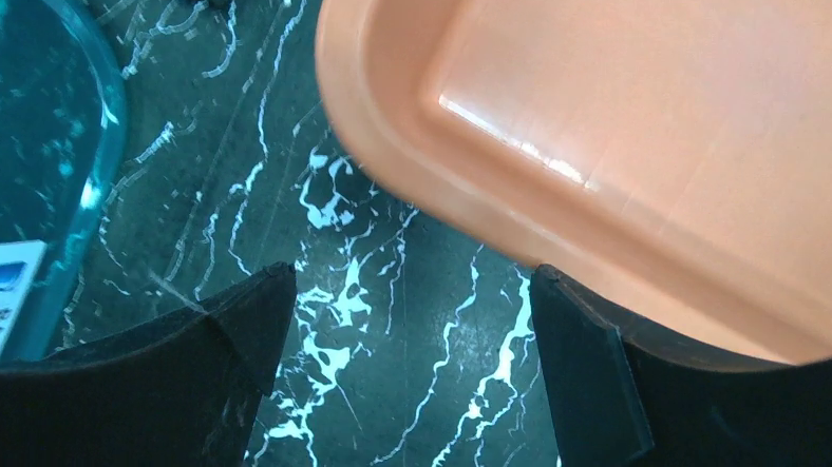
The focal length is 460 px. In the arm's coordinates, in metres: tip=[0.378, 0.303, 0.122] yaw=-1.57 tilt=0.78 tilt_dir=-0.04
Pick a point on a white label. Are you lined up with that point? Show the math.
White label: pixel (12, 258)
Spot straight below the gripper: (408, 232)
Offset right in the picture: about -0.189 m
Offset up in the picture: about -0.008 m
Picture right, in the arm's axes = (cos(yaw), sin(yaw)) = (cos(-1.57), sin(-1.57)) = (0.001, -1.000)
Picture up, in the arm's axes = (-sin(yaw), cos(yaw)) = (1.000, 0.001)
Move = offset right * picture right + offset up * picture up = -0.189 * (0.001, -1.000) + (-0.008) * (1.000, 0.001) = (-0.008, 0.189) m
Goal = tip + move = (0.378, 0.303) + (-0.008, 0.189) = (0.370, 0.492) m
Length of the move = sqrt((-0.008)^2 + 0.189^2) = 0.189 m
Lined up (within 0.02 m)? 0.189 >= 0.02, so no
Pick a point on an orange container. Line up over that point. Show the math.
Orange container: pixel (618, 111)
Spot straight below the gripper: (408, 232)
Offset right in the picture: about 0.115 m
Offset up in the picture: about 0.066 m
Picture right, in the arm's axes = (cos(yaw), sin(yaw)) = (cos(-1.57), sin(-1.57)) = (0.001, -1.000)
Picture up, in the arm's axes = (-sin(yaw), cos(yaw)) = (1.000, 0.001)
Move = offset right * picture right + offset up * picture up = 0.115 * (0.001, -1.000) + 0.066 * (1.000, 0.001) = (0.066, -0.115) m
Goal = tip + move = (0.378, 0.303) + (0.066, -0.115) = (0.444, 0.188) m
Length of the move = sqrt(0.066^2 + (-0.115)^2) = 0.133 m
Lined up already (within 0.02 m)? 0.133 >= 0.02, so no
